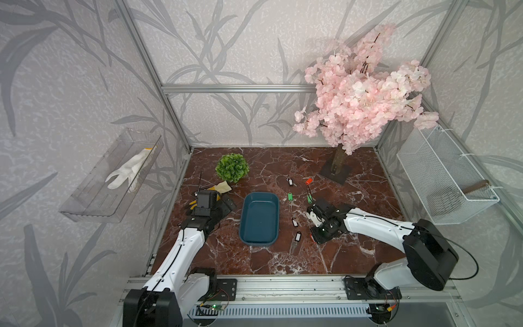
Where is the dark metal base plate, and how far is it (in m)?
(341, 177), 1.084 m
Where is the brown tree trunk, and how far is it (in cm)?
(336, 168), 105.4 cm
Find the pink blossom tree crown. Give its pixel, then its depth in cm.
(350, 112), 67.0 cm
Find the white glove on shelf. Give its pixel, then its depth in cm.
(131, 171), 64.6 cm
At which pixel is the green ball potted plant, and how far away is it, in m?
(233, 167), 0.958 m
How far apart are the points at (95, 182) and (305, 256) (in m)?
0.790
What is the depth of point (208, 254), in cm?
83.4
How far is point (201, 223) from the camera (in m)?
0.584
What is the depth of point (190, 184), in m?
1.066
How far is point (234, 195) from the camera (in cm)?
102.2
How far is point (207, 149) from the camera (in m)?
1.239
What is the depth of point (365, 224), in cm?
55.4
